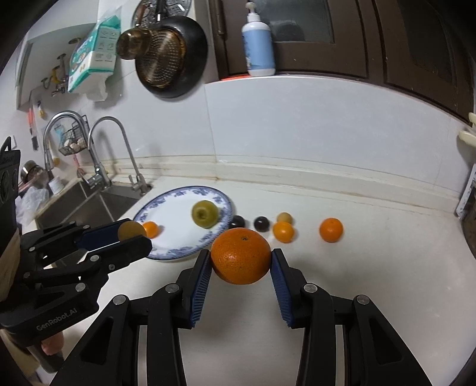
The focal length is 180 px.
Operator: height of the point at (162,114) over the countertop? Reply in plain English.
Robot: Relative to the countertop, the height of the point at (162,114) is 19.3cm.
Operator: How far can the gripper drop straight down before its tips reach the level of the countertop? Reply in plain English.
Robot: The fingertips are 12.3cm off the countertop.
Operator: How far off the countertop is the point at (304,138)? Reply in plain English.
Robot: The point at (304,138) is 11.5cm above the countertop.
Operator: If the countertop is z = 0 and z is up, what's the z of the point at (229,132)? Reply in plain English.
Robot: Relative to the countertop, the height of the point at (229,132) is 12.3cm.
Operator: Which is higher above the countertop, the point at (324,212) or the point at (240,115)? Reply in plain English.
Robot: Of the point at (324,212) and the point at (240,115), the point at (240,115) is higher.
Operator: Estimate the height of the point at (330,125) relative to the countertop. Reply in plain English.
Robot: The point at (330,125) is 15.0cm above the countertop.
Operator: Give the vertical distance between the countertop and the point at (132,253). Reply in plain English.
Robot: The point at (132,253) is 13.7cm above the countertop.
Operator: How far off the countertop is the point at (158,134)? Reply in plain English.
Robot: Measured up from the countertop, the point at (158,134) is at 13.3cm.
